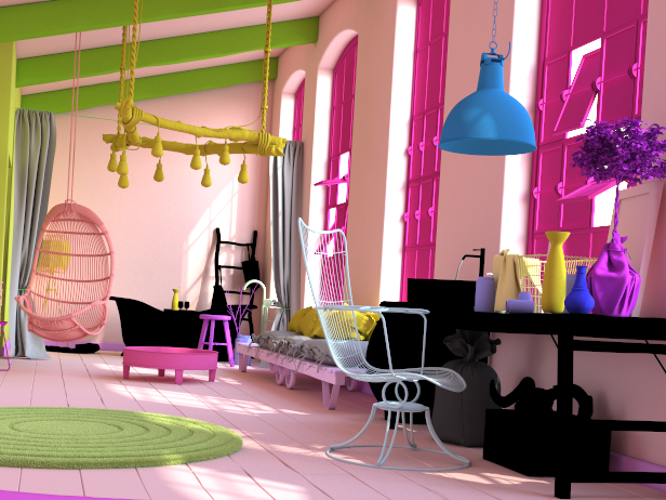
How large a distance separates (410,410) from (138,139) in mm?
4757

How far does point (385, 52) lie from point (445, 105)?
1677 mm

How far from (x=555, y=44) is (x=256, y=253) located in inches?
293

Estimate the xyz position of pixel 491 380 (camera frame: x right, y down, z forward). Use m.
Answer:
(0.89, 0.74, 5.43)

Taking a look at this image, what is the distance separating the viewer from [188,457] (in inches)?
176

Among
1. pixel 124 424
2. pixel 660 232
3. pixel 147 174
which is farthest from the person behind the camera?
pixel 147 174

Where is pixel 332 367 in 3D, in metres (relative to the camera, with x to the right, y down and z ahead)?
(0.00, 0.91, 7.40)

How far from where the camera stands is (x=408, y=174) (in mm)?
8768

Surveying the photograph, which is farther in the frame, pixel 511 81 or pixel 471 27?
pixel 471 27

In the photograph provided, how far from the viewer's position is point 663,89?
4906 millimetres

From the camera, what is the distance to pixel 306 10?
11.0 meters

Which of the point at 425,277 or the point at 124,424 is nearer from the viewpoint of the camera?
the point at 124,424

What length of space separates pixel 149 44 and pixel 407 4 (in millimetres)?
3327

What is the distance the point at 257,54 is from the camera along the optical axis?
12.9 meters

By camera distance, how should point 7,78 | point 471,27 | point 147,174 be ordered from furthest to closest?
point 147,174, point 7,78, point 471,27

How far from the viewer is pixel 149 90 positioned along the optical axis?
1279cm

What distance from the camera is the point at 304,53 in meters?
11.9

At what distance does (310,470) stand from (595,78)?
3.04 meters

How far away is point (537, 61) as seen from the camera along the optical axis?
660 cm

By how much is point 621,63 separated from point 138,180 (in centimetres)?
836

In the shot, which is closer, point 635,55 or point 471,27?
point 635,55

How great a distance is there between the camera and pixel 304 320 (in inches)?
364

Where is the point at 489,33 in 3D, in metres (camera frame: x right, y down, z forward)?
(1.09, -1.51, 6.90)
